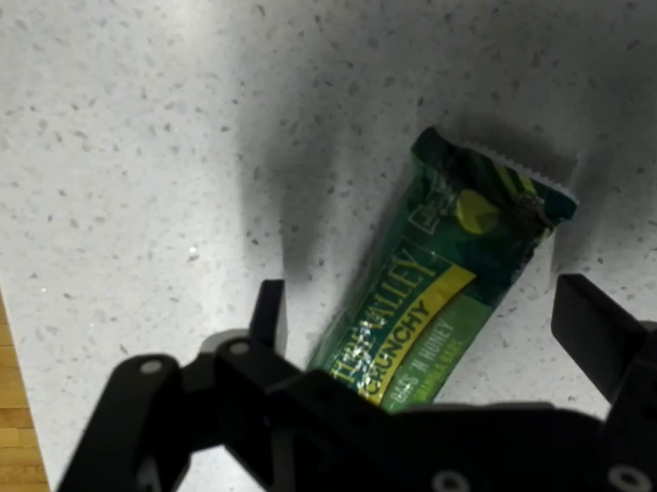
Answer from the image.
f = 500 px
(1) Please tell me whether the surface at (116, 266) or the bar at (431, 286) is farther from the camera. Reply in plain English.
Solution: The surface at (116, 266).
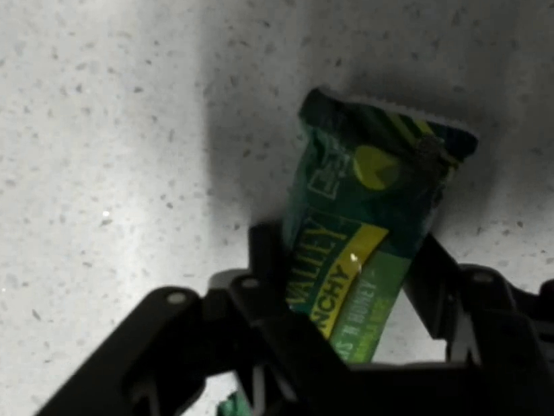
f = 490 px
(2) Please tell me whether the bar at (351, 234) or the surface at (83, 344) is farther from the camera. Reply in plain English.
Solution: The surface at (83, 344).
